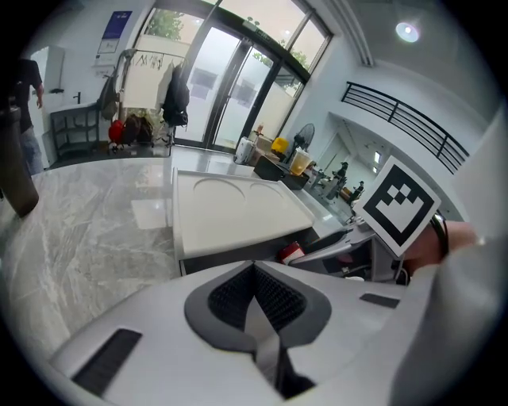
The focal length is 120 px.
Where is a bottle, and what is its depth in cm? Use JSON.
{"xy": [290, 252], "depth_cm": 17.7}
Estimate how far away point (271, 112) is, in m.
2.507
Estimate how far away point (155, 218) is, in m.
0.168
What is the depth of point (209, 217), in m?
0.135
